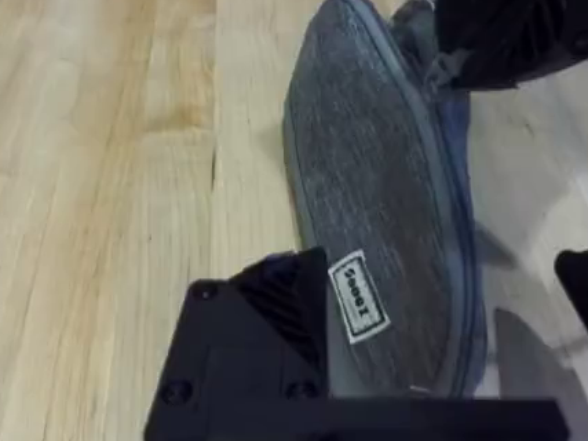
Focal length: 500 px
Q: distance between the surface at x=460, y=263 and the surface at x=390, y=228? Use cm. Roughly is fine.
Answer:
4 centimeters
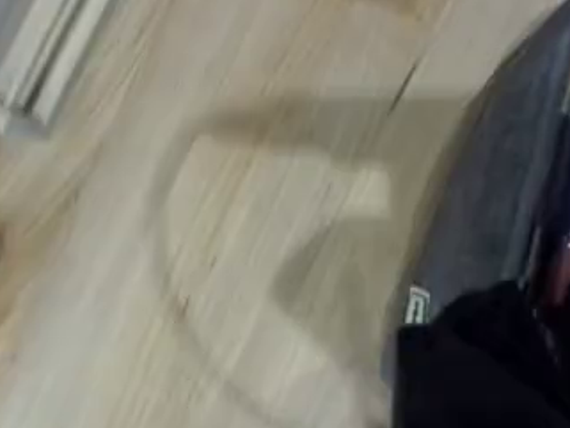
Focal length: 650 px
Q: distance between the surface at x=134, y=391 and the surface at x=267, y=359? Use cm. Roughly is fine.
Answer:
8 centimeters
